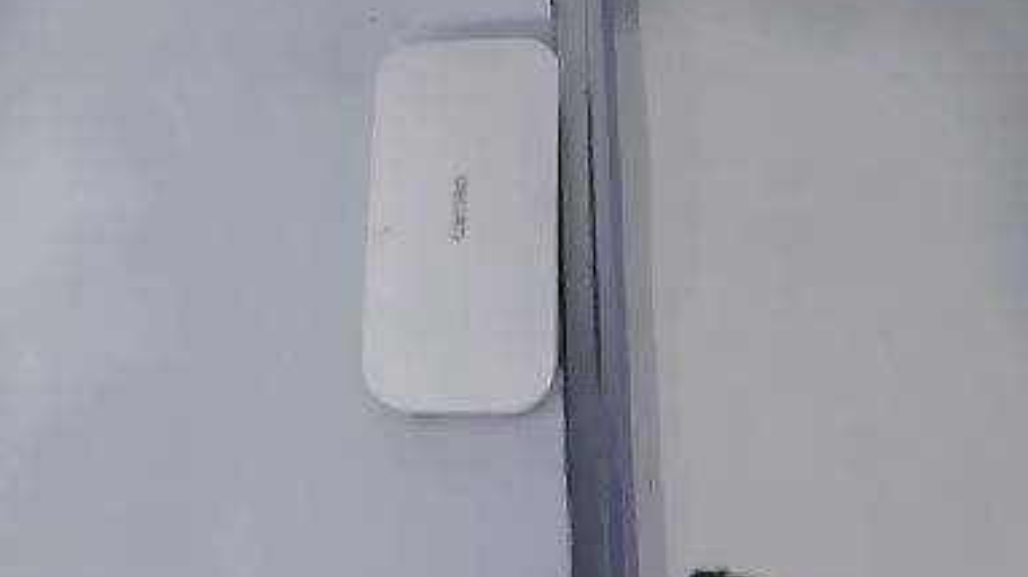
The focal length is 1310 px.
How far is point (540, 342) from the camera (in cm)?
41.2
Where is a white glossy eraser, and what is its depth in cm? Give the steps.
Location: (463, 315)
Opposite edges: (369, 228), (556, 228)
Size in the image = 556 − 369 = 187 px
Actual size ≈ 6.1 cm
Distance from the camera = focal length × actual size ÷ size in the image = 1310 × 6.1 ÷ 187 = 42.7 cm
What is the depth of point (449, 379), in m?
0.416
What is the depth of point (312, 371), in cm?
45.7
